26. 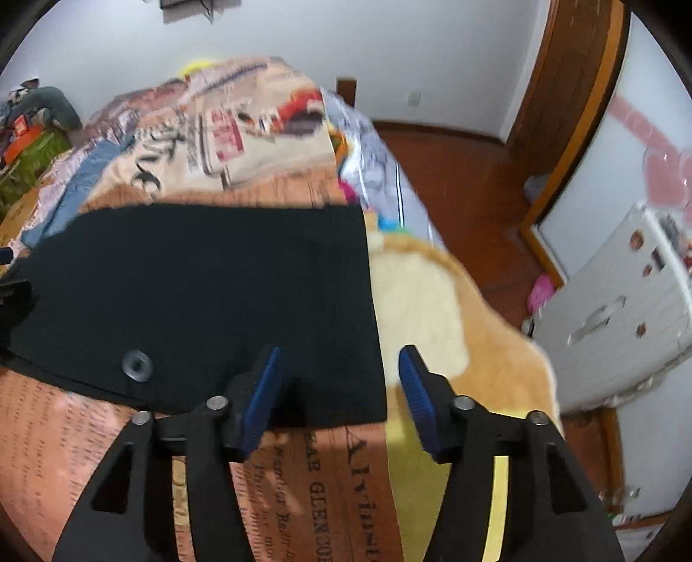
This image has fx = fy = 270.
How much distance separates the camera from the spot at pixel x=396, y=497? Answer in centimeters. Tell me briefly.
The depth of the spot at pixel x=396, y=497 is 11.1 cm.
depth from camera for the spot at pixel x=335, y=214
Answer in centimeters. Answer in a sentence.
The distance from the camera to the spot at pixel x=335, y=214 is 21.8 cm.
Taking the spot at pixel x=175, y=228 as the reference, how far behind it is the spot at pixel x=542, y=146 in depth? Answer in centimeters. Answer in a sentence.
Behind the spot at pixel x=175, y=228, at a greater camera distance, sits the spot at pixel x=542, y=146, by 101.6 cm.
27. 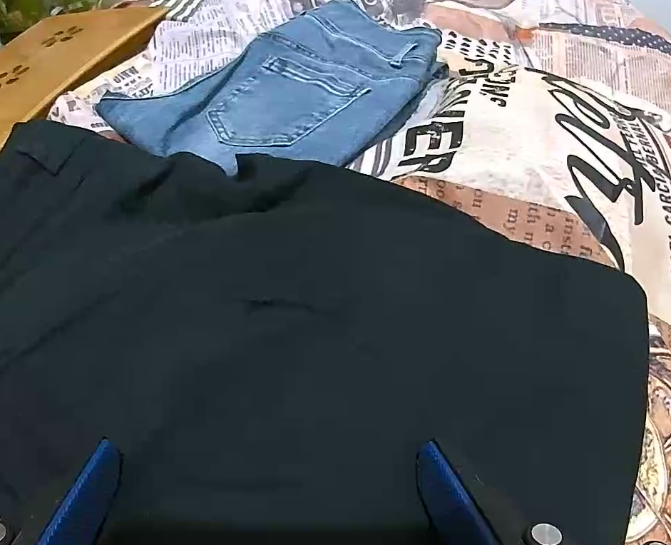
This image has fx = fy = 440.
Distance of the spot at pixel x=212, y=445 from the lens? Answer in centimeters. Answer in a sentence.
The camera sees the spot at pixel x=212, y=445 at a depth of 11.8 cm.
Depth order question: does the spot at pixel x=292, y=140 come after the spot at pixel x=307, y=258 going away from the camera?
yes
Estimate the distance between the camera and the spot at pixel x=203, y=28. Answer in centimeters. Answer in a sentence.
In this image, the depth of the spot at pixel x=203, y=28 is roughly 44.0 cm.
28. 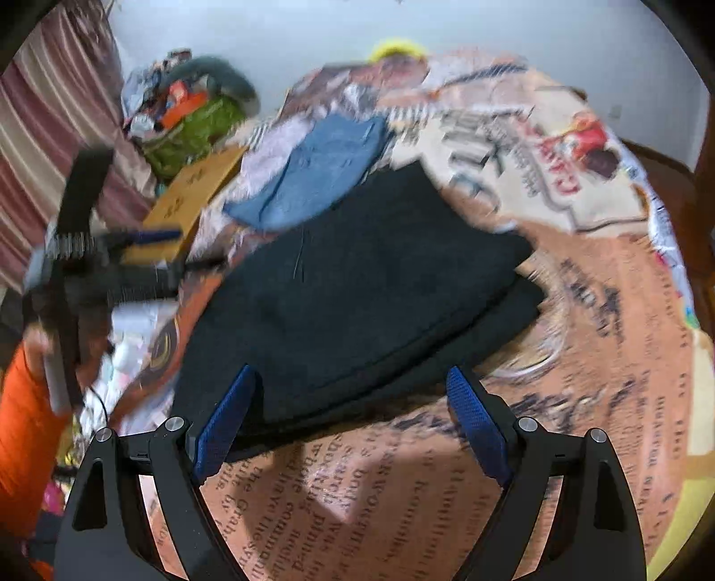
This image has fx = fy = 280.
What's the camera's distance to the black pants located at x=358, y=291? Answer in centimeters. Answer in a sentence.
The distance from the camera to the black pants located at x=358, y=291 is 15.1 cm.
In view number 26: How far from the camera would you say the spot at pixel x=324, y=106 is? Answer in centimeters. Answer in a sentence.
The z-distance from the camera to the spot at pixel x=324, y=106 is 36.7 cm.
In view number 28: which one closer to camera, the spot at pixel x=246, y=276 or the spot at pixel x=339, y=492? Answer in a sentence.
Of the spot at pixel x=246, y=276 and the spot at pixel x=339, y=492, the lower depth value goes to the spot at pixel x=339, y=492.
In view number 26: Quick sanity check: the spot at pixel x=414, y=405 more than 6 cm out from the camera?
yes
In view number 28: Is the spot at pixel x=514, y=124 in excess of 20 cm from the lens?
yes
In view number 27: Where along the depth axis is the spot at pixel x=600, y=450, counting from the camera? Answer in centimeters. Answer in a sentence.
The spot at pixel x=600, y=450 appears at a camera distance of 11.7 cm.
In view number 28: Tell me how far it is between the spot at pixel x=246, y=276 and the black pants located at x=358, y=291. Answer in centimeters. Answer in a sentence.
The actual distance between the spot at pixel x=246, y=276 and the black pants located at x=358, y=291 is close to 8.1 cm.
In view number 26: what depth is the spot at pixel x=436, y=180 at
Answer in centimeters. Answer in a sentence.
Seen from the camera, the spot at pixel x=436, y=180 lies at a depth of 120.8 cm.
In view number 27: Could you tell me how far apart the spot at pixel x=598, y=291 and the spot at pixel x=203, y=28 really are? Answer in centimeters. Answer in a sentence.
The real-world distance between the spot at pixel x=598, y=291 and the spot at pixel x=203, y=28 is approximately 47.4 cm.
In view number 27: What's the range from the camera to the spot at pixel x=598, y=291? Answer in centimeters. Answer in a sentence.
The z-distance from the camera to the spot at pixel x=598, y=291 is 16.5 cm.
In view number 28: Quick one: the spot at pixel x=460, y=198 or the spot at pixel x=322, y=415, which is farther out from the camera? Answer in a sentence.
Between the spot at pixel x=322, y=415 and the spot at pixel x=460, y=198, the more distant from the lens is the spot at pixel x=460, y=198.
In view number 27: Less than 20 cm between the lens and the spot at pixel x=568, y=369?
yes
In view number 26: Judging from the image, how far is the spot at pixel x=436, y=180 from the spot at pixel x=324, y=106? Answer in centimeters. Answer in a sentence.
The actual distance between the spot at pixel x=436, y=180 and the spot at pixel x=324, y=106 is close to 101.8 cm.
